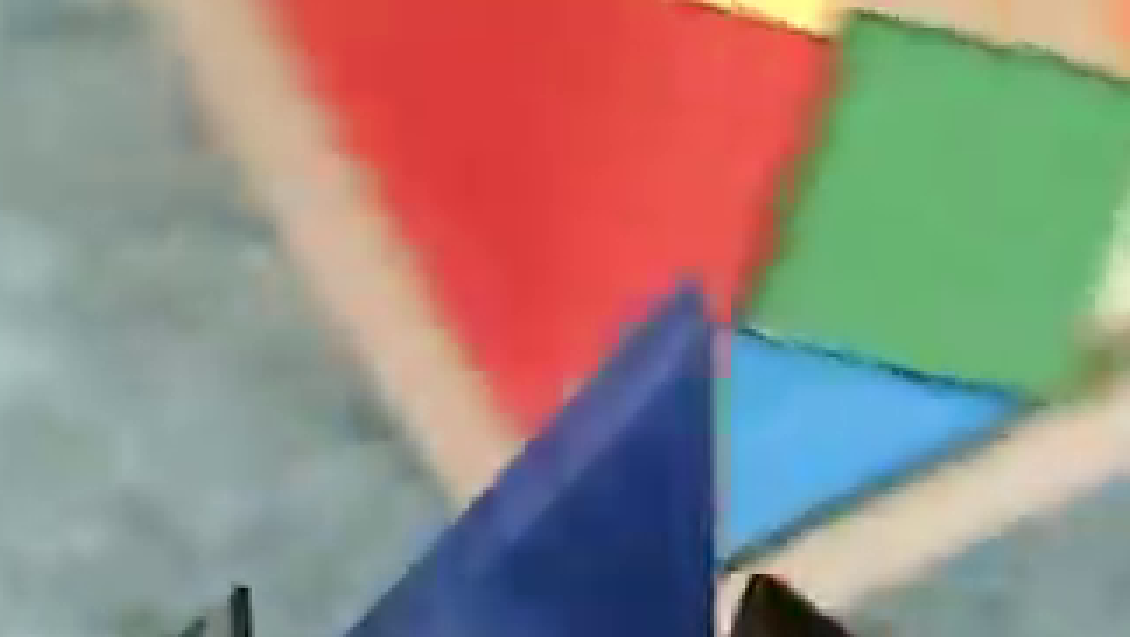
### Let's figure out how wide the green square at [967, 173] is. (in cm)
about 3.6 cm

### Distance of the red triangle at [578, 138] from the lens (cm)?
about 17.1 cm

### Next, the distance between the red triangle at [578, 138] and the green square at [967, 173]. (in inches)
about 1.7 in

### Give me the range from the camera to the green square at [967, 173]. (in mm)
about 171 mm

